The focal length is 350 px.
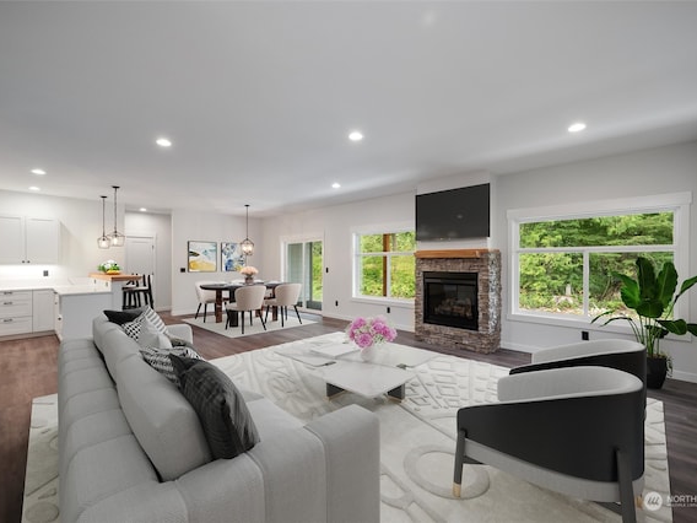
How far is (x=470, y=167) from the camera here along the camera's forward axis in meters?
4.82

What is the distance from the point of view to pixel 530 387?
6.74 feet

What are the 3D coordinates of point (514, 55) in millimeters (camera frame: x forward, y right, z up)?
(2230, 1056, 1307)

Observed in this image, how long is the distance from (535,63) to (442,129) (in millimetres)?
1167

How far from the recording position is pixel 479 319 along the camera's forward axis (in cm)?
497

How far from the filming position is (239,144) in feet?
12.5

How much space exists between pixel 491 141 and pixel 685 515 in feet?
10.7

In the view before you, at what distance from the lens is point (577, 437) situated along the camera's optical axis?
1.55m

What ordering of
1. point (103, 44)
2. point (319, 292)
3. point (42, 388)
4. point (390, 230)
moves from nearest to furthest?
1. point (103, 44)
2. point (42, 388)
3. point (390, 230)
4. point (319, 292)

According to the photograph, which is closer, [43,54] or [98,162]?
[43,54]

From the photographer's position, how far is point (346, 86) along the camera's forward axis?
259cm

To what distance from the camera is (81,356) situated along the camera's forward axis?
7.37 ft

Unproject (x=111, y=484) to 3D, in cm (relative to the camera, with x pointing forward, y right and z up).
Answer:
(101, -70, -65)

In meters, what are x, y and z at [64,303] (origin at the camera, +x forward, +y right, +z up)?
(4.74, -3.93, -0.58)

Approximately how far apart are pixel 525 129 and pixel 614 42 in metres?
1.35

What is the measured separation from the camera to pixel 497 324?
5.10m

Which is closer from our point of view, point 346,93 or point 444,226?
point 346,93

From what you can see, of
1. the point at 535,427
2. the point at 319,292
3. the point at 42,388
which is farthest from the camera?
the point at 319,292

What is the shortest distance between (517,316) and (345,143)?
3.46 meters

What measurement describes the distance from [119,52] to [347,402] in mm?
3129

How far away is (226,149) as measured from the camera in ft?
13.0

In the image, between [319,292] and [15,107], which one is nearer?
[15,107]

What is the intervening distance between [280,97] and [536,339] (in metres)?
4.48
